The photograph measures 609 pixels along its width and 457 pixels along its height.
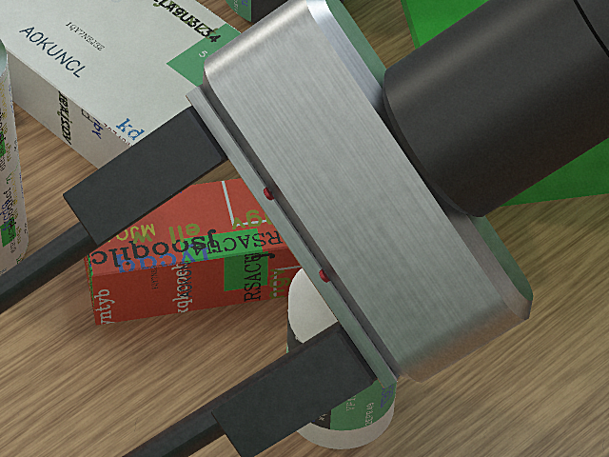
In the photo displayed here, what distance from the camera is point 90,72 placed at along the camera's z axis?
1.028 m

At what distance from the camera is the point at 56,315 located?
97.6 cm

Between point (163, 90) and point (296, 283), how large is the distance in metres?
0.180

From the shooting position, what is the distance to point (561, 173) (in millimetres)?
1017

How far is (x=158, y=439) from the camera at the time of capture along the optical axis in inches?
28.73

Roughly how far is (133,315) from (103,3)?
0.604 feet

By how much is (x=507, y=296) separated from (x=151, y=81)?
0.388 m

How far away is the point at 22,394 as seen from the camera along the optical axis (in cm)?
94.5

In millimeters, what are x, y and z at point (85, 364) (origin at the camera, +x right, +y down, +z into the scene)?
(-104, 64, 958)

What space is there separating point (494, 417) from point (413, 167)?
29.4 centimetres

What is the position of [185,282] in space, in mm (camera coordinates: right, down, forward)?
(-57, 25, 961)

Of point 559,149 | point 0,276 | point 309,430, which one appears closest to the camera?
point 559,149

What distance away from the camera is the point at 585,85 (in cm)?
63.9

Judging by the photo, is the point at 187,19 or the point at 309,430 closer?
the point at 309,430

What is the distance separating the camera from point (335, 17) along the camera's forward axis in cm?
67.6

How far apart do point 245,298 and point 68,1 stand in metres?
0.197

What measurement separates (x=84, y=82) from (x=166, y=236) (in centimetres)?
11.0

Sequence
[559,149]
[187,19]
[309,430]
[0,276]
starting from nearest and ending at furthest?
[559,149]
[0,276]
[309,430]
[187,19]

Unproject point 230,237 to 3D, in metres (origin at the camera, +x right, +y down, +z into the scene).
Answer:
(-0.035, 0.004, 0.961)

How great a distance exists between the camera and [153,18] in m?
1.055

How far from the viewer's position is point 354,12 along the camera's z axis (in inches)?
44.04

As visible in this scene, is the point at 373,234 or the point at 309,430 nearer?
the point at 373,234
